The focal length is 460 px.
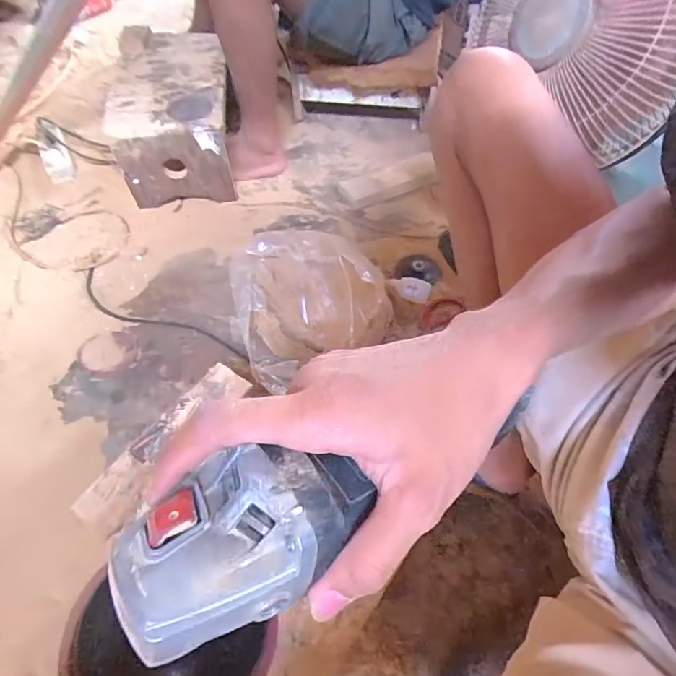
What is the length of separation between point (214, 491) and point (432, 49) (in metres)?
1.111

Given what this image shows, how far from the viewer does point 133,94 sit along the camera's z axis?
941mm

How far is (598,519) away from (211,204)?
0.936m

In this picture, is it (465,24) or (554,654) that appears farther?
(465,24)

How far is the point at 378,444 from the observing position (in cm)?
19.5

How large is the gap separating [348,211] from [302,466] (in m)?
0.885

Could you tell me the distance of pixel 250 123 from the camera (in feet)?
3.559

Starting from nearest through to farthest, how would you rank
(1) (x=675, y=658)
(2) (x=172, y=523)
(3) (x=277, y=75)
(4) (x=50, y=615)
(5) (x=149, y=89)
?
(2) (x=172, y=523), (1) (x=675, y=658), (4) (x=50, y=615), (5) (x=149, y=89), (3) (x=277, y=75)

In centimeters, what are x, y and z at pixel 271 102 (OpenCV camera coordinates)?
(-16.3, -57.2, 110.9)

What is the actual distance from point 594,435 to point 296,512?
0.344 meters

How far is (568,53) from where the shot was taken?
0.549 m

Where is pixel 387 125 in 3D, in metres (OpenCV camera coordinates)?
(0.129, -0.554, 1.188)

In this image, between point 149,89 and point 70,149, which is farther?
point 70,149

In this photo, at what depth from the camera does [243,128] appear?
3.557 feet

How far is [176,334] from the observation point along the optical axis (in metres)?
0.855

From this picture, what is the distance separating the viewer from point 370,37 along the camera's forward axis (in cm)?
94.8

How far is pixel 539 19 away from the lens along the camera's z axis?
0.562 metres

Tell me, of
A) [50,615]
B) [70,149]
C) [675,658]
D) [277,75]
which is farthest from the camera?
[277,75]

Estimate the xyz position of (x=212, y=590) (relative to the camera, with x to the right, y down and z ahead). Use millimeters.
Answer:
(-47, 95, 172)

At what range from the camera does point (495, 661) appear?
20.99 inches

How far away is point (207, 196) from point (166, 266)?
19.4cm

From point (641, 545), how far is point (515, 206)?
1.425 ft

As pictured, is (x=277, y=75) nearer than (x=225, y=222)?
No
